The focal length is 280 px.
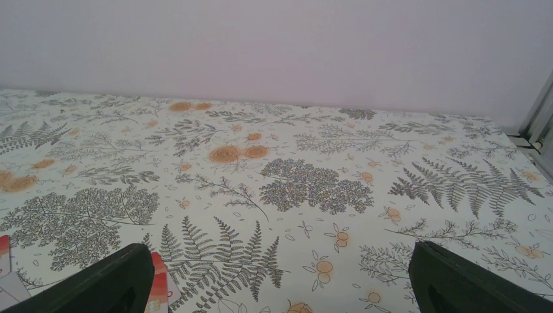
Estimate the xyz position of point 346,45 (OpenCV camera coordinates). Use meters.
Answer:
(0.102, -0.167, 0.412)

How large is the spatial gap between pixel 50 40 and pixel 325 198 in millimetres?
566

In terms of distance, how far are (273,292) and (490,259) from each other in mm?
182

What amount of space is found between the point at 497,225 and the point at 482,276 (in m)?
0.250

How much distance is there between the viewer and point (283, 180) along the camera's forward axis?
319 mm

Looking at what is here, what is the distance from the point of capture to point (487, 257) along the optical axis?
0.231 metres

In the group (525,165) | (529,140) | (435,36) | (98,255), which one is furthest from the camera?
(529,140)

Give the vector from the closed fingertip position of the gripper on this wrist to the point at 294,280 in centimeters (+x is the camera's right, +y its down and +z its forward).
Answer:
(1.1, 6.1, 12.5)

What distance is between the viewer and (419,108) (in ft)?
1.472

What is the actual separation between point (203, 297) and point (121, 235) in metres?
0.108

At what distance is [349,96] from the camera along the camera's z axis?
0.459m

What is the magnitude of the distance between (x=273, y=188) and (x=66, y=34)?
481 millimetres

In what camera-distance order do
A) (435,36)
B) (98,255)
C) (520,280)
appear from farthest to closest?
(435,36) > (98,255) > (520,280)

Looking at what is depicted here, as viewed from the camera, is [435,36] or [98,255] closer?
[98,255]

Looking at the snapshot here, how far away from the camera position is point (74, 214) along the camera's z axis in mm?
285

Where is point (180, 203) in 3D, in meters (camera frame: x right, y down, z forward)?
(-0.102, 0.047, 0.293)

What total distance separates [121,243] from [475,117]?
504 millimetres

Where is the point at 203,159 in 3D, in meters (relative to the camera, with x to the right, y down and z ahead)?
(-0.095, 0.001, 0.357)

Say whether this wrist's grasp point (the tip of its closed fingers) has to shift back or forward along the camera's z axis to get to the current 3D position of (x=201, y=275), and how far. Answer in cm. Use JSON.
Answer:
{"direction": "forward", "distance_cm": 12.9}

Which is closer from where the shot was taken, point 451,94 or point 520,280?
point 520,280

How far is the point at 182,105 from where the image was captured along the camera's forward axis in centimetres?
49.2

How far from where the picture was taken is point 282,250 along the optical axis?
24.3cm

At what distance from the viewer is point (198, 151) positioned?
0.373m

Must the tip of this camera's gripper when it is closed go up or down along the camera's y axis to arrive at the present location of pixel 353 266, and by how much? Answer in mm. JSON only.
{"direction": "down", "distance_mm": 54}

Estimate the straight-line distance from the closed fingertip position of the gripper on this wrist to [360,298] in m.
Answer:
0.144

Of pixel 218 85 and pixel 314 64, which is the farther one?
pixel 218 85

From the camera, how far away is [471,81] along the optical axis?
0.409 metres
